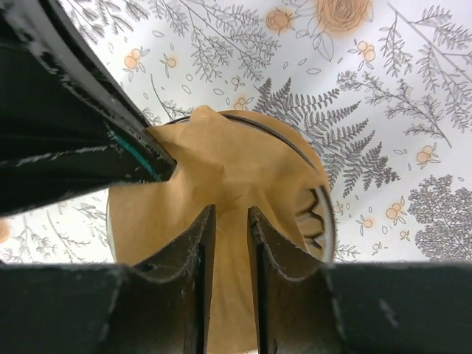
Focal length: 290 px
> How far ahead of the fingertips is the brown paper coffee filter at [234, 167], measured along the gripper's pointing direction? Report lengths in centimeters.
1.3 centimeters
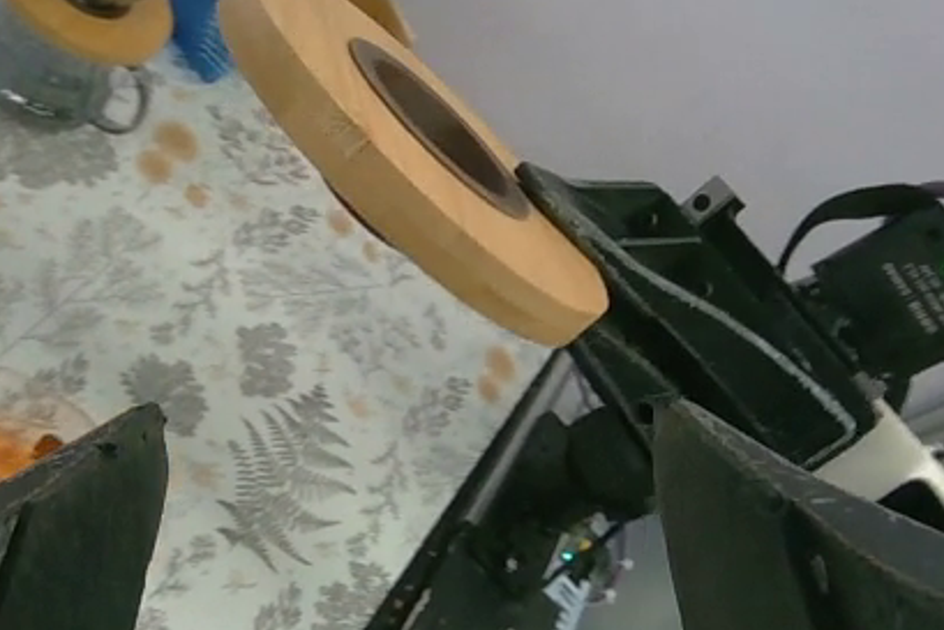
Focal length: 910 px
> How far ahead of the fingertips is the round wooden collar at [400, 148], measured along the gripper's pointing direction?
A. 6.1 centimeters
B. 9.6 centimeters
A
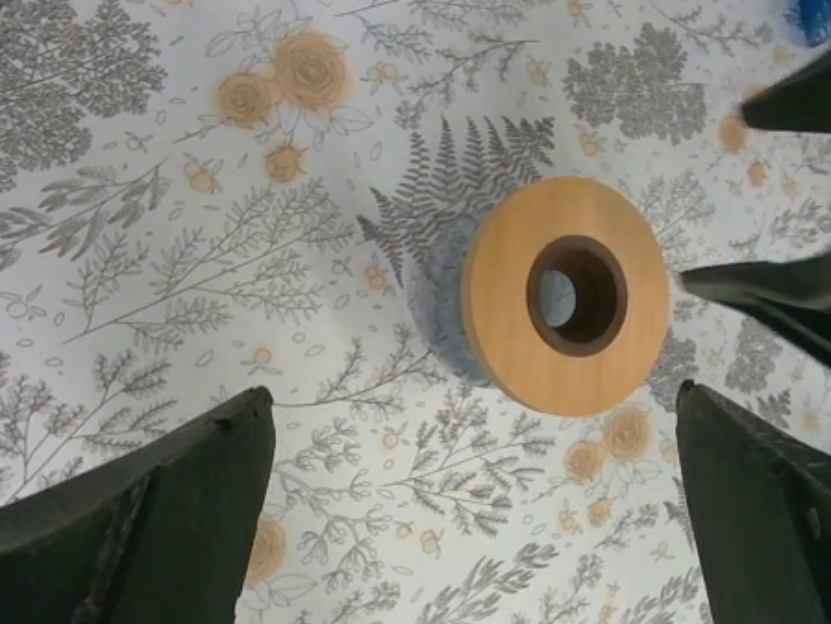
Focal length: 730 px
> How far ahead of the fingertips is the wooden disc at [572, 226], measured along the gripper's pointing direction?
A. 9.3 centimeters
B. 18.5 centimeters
B
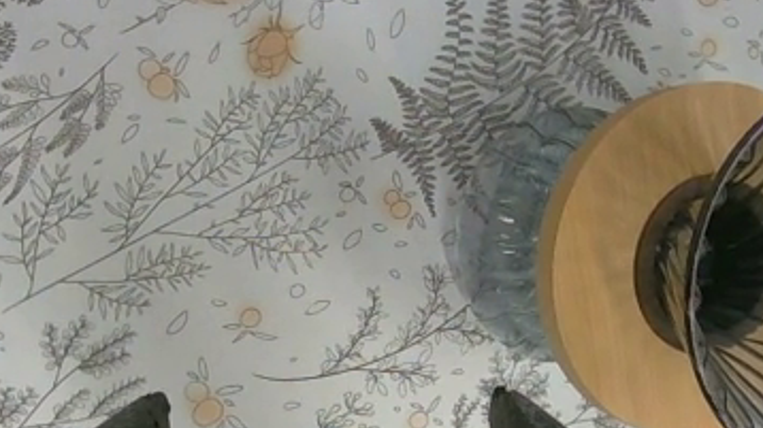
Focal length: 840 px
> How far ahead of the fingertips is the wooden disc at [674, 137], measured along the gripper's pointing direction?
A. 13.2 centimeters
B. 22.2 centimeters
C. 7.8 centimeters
A
